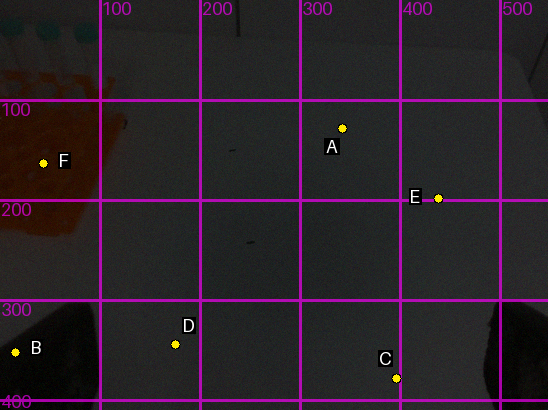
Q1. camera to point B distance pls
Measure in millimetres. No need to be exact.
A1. about 90 millimetres

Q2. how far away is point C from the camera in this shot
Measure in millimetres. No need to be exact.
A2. about 395 millimetres

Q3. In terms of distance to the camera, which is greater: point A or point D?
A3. point A

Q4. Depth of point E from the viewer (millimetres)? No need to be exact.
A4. about 517 millimetres

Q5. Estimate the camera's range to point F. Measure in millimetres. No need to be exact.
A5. about 466 millimetres

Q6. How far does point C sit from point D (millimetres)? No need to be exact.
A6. about 171 millimetres

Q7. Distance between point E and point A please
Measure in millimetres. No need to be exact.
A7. about 135 millimetres

